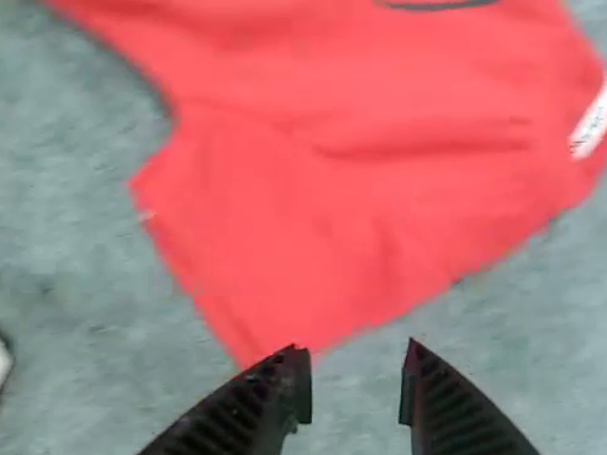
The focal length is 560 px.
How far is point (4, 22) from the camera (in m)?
0.192
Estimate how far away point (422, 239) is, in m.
0.263
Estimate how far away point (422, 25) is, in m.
0.230
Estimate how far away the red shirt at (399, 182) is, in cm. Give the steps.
True size ~ 21.4 cm
Edges: (133, 182), (594, 182)
Size in pixels = 594 - 133 = 461 px
Distance = focal length * true size / size in pixels = 560 * 21.4 / 461 = 26.0 cm
